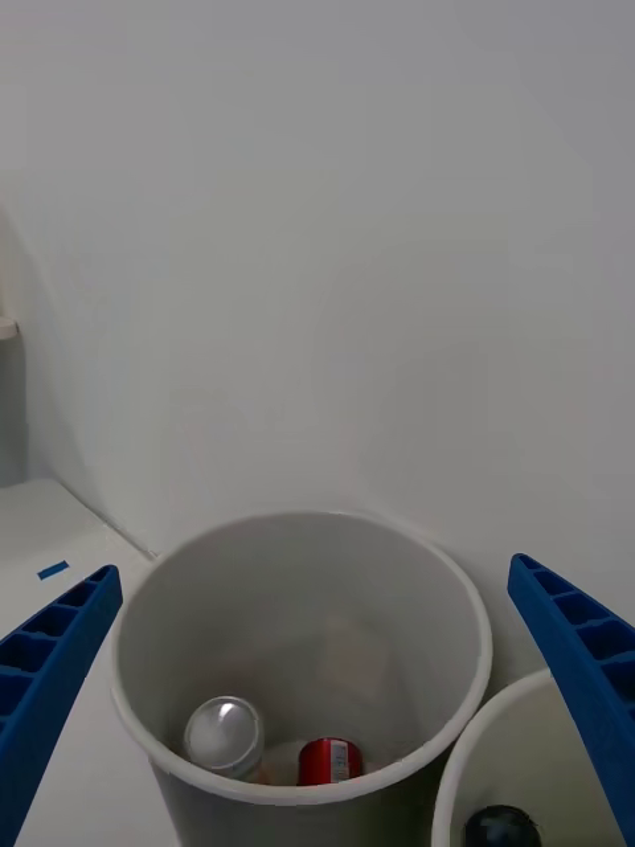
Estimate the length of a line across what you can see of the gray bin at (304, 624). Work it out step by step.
Actual span ~ 18.9 cm
Edges: (113, 680), (488, 680)
Span in pixels = 488 - 113 = 375 px
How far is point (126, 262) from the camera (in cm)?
53.5
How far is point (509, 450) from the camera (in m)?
0.286
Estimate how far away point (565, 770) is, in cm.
25.1
